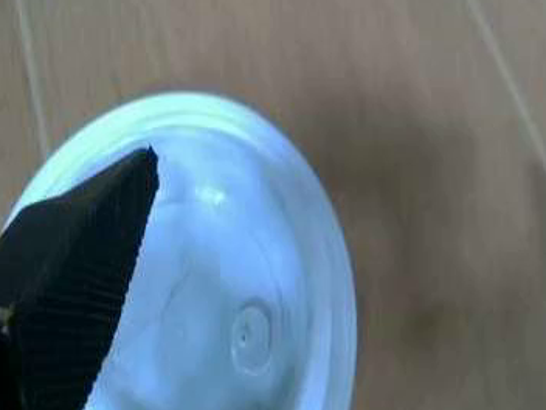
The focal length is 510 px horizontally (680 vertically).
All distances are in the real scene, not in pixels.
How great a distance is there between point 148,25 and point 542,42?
0.457 feet

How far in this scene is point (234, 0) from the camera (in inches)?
7.11

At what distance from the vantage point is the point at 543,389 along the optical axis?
0.144 metres

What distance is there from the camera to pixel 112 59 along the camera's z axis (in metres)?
0.180

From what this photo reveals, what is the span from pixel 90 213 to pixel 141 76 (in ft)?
0.296

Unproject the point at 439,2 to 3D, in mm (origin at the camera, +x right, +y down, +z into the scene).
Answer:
(59, -54, 173)

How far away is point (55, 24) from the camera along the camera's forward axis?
186 millimetres

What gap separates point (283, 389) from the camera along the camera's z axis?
143 mm

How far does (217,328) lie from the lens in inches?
5.96

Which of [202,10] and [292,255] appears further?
[202,10]

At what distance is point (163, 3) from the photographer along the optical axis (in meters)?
0.183

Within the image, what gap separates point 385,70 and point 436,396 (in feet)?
0.263

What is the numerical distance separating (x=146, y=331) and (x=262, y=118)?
5.8 cm

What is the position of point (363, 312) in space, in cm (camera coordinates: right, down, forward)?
(2.8, 2.5, 15.4)

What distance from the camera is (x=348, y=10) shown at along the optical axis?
0.576ft

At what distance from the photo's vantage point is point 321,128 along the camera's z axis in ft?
0.549

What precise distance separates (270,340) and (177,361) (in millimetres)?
28

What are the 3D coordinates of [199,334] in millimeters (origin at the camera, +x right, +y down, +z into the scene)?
(-21, 28, 152)

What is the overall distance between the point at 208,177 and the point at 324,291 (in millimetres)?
44
